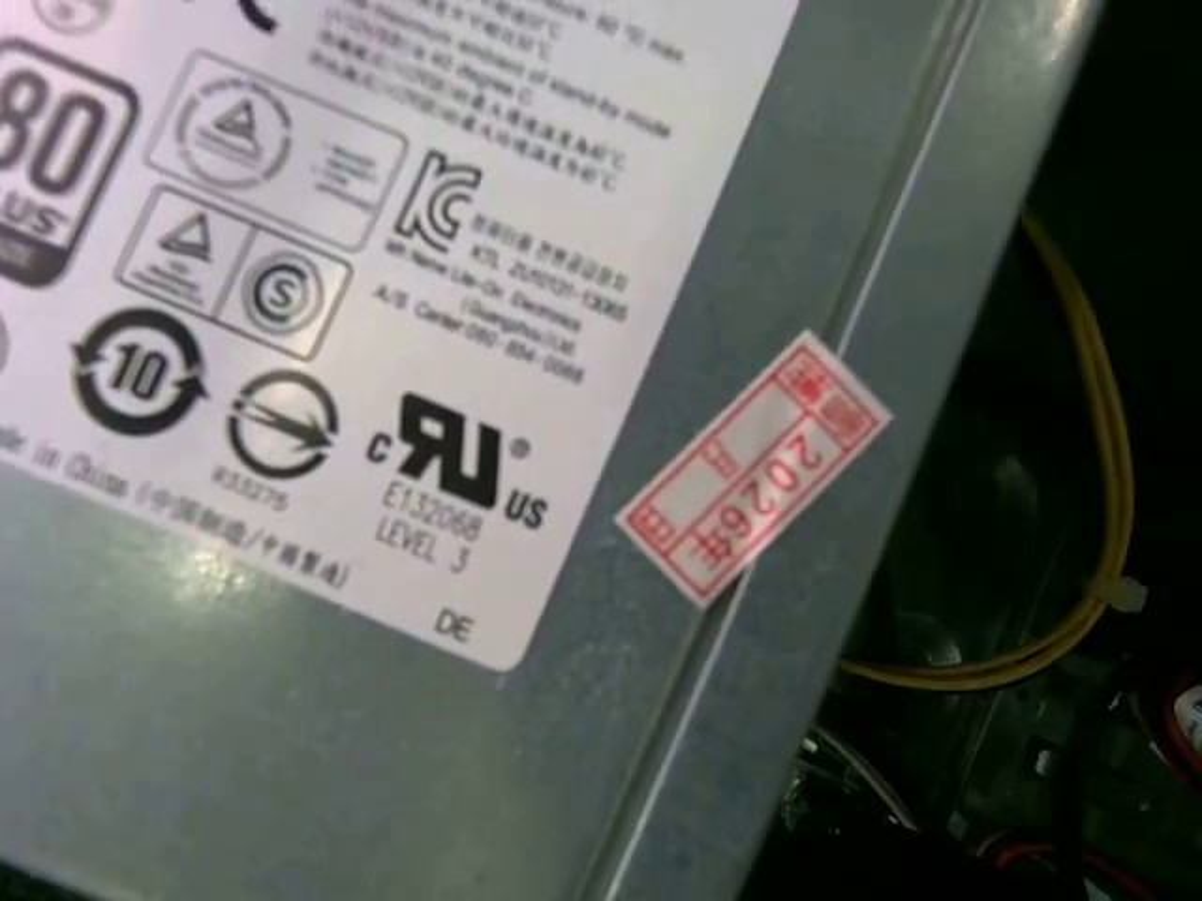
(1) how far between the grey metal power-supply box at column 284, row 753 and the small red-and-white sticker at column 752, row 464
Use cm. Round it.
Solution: 3
